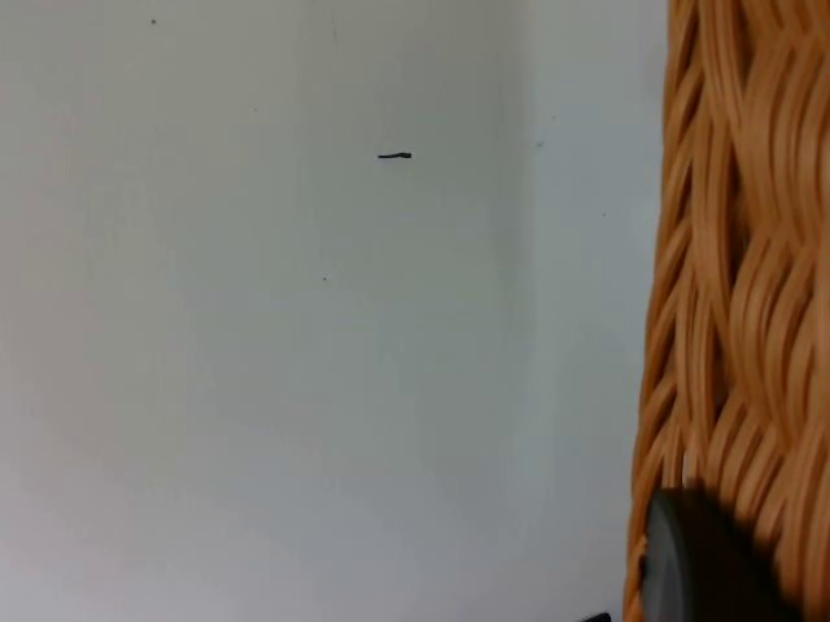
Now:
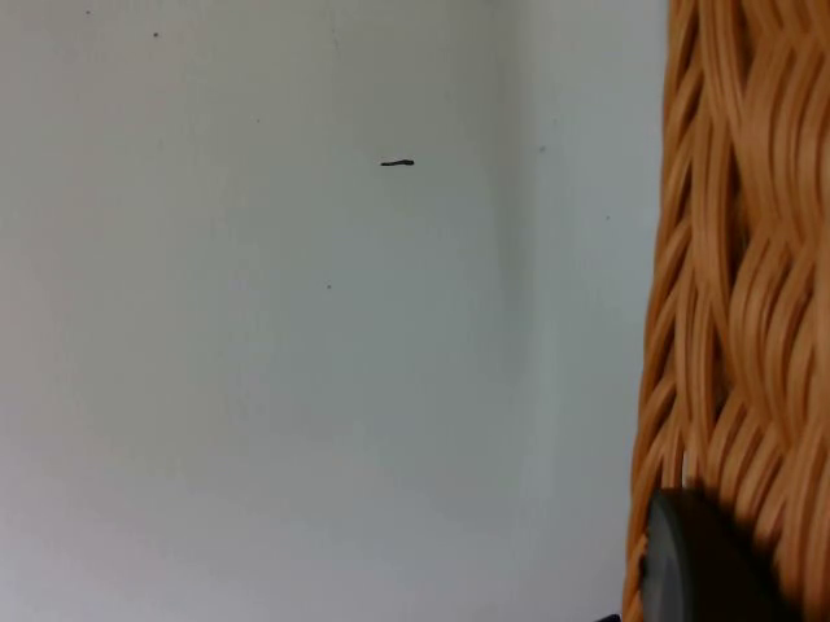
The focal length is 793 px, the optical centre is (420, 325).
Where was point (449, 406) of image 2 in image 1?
[443, 401]
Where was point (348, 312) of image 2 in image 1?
[343, 306]
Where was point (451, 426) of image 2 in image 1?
[445, 422]
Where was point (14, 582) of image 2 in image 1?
[4, 573]
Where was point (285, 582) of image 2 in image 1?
[277, 576]
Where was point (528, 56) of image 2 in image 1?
[527, 51]
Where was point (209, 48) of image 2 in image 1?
[207, 38]
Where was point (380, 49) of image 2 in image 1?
[379, 42]
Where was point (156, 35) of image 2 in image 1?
[153, 23]
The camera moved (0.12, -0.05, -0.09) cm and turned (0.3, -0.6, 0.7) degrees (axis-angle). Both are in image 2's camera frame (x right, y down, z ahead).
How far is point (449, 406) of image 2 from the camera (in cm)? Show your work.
Match in image 1: (443, 401)
Lens distortion: small
Without the rotation = (443, 401) rotated by (-0.3, 0.6, -0.7) degrees = (452, 405)
Parallax in x = 452 - 449 = 3 px, too small to triangulate
Depth by eye ≈ 35.1 cm
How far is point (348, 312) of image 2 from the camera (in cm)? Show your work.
Match in image 1: (343, 306)
Lens distortion: small
Without the rotation = (343, 306) rotated by (-0.3, 0.6, -0.7) degrees = (351, 311)
Parallax in x = 351 - 348 = 3 px, too small to triangulate
Depth by eye ≈ 32.5 cm
